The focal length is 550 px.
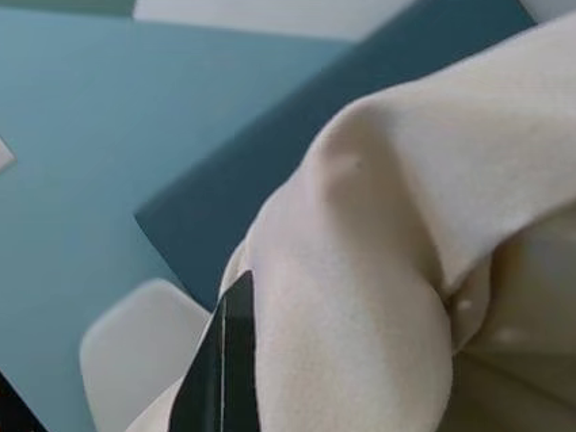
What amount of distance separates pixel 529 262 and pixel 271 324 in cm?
3.6

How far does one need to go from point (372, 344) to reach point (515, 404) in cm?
4.3

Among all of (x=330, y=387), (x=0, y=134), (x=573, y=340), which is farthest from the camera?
(x=0, y=134)

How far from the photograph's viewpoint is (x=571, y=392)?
0.09 meters

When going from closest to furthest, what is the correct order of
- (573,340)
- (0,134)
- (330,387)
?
1. (330,387)
2. (573,340)
3. (0,134)

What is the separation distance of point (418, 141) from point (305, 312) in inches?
1.08

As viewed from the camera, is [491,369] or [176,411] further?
[491,369]

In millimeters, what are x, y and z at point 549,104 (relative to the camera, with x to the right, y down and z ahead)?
(33, -14, 75)

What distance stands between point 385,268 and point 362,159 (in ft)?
0.05

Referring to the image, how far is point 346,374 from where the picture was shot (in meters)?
0.06

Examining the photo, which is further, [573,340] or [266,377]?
[573,340]

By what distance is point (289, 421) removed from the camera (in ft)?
0.20

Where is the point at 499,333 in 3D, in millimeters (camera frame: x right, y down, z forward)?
(31, 18, 87)

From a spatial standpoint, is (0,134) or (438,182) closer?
(438,182)

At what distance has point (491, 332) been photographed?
8.7 centimetres

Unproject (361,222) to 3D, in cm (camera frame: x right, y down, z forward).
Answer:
(0.9, 0.1, 7.1)

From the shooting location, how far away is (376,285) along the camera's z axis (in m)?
0.07

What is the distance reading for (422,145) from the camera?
7.6 centimetres

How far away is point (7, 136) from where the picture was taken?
1.01 m

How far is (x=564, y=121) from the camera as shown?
73 mm

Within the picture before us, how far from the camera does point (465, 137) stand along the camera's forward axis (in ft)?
0.24

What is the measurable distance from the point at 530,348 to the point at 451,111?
0.04 m
